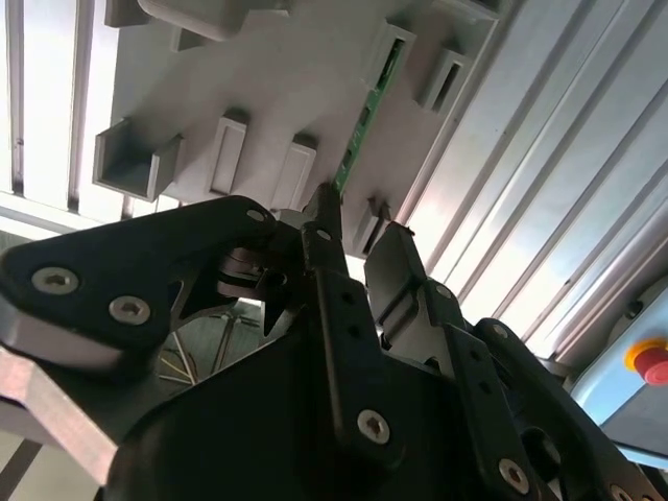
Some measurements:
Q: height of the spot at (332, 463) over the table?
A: 24.0 cm
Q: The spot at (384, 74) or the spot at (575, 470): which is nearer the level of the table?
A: the spot at (384, 74)
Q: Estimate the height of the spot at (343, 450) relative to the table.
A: 24.0 cm
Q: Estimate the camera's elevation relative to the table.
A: 27.7 cm
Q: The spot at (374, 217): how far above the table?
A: 2.6 cm
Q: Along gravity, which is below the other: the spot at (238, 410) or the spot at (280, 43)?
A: the spot at (280, 43)
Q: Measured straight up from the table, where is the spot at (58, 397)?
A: 23.3 cm
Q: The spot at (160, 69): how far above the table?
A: 0.0 cm
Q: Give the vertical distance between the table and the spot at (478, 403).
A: 22.4 cm
